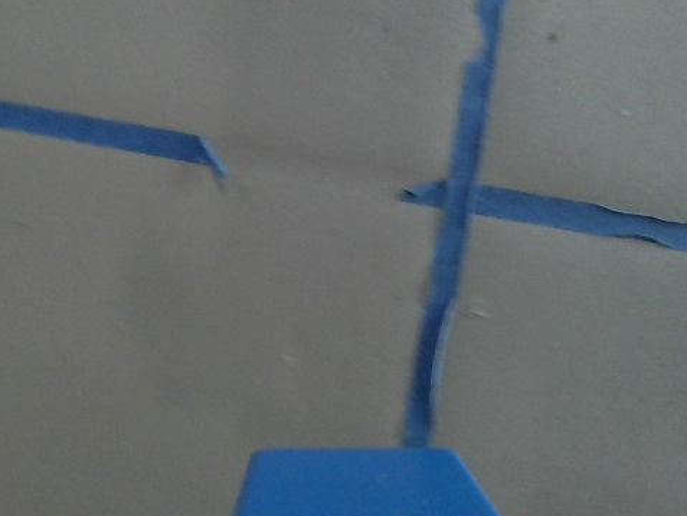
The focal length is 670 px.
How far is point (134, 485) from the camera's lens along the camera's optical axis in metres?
0.229

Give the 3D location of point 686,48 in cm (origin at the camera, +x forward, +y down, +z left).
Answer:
(22.4, -6.9, -11.2)

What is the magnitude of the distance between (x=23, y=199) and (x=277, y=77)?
104 millimetres

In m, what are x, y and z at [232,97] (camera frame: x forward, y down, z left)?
(0.235, -0.057, 0.040)

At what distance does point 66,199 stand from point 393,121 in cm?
12.1

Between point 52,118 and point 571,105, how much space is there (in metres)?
0.183

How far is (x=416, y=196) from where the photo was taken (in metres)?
0.227

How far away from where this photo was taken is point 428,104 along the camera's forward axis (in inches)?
9.02

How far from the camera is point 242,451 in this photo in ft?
0.743

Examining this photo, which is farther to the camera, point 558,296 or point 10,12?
point 10,12

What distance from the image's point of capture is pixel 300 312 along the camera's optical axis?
0.748ft

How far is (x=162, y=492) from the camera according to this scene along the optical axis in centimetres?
22.8

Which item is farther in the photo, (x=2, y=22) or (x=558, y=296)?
(x=2, y=22)

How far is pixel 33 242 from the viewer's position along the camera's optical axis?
0.778 feet

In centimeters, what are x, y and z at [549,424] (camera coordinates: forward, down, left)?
(22.0, 5.3, -6.6)

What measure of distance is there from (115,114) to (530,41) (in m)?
0.148

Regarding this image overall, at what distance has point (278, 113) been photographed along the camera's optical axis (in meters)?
0.233

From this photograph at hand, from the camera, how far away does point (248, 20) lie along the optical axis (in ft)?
0.774

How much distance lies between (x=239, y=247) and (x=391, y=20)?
95 millimetres

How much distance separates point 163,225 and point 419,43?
0.360ft
